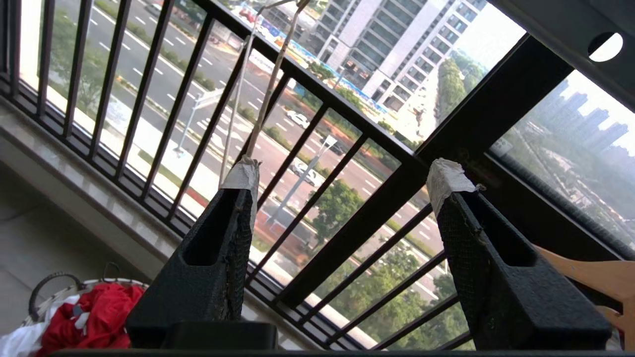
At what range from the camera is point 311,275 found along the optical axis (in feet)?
3.547

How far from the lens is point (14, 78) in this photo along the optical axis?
47.57 inches

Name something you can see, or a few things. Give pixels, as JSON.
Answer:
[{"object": "red T-shirt", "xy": [94, 309]}, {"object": "round woven basket", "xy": [49, 287]}]

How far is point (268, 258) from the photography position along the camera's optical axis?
1.160 meters

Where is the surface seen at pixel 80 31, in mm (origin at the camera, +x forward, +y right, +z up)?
(1047, -810, 487)

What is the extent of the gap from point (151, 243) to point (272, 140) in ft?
2.057

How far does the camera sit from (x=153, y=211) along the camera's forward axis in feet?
3.983

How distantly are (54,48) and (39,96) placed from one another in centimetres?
21.6

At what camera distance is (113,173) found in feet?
4.031

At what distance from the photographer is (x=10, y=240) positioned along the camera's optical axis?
1185 mm

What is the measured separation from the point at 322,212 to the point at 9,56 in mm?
1301

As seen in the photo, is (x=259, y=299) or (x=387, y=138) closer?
(x=387, y=138)

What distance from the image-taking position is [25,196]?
130.3 cm

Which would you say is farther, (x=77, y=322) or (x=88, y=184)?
(x=88, y=184)

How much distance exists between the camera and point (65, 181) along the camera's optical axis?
117.8cm

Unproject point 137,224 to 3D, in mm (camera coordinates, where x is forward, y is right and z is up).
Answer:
(1195, -702, -171)

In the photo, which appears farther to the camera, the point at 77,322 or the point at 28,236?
the point at 28,236

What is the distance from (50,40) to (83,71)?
0.144 metres
